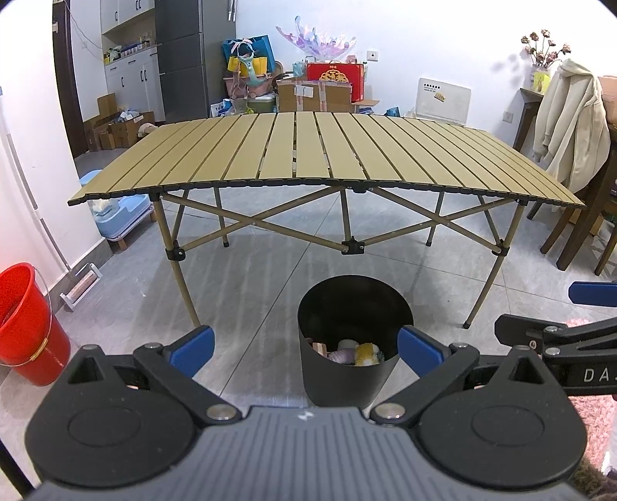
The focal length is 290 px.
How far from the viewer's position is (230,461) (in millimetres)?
43

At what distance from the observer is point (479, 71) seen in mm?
1602

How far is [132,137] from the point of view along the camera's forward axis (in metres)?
2.33

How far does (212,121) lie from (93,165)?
87.86 inches

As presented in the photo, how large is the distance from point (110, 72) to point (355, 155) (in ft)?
11.72

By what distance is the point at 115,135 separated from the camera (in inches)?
92.47

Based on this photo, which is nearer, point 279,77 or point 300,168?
point 300,168

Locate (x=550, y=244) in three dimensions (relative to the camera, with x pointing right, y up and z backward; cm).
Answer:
(119.4, 6.4, -104.2)

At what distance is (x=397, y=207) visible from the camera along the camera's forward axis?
135.3cm

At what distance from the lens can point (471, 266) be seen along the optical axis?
1020mm

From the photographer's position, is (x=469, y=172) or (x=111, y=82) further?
(x=111, y=82)

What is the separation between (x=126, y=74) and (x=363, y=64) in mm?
2566

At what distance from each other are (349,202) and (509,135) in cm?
171.2

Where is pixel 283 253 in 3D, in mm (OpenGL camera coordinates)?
(-89, 15, -1078)

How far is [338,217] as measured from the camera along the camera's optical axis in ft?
4.17

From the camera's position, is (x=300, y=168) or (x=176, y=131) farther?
(x=176, y=131)

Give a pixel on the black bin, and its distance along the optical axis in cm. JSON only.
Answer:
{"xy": [349, 379], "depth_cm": 47.2}

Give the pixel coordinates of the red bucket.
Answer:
(26, 328)

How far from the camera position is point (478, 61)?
1.55 meters
